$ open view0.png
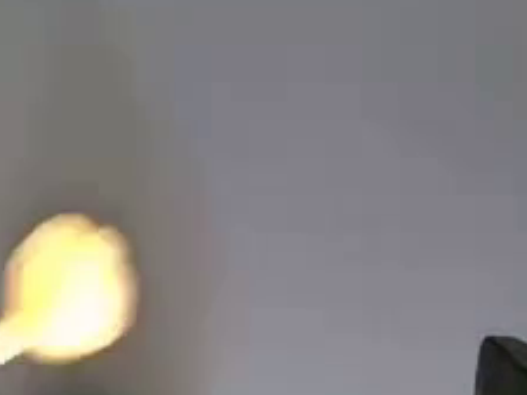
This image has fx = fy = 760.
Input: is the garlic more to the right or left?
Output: Left
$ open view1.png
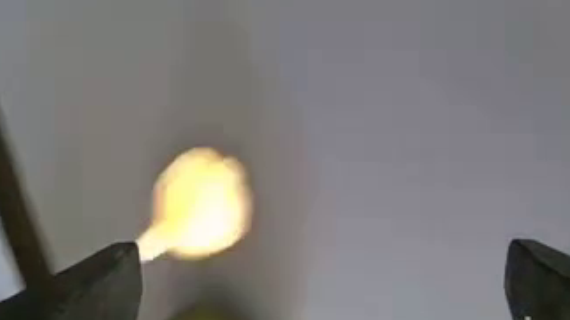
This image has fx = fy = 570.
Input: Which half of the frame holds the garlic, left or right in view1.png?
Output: Left
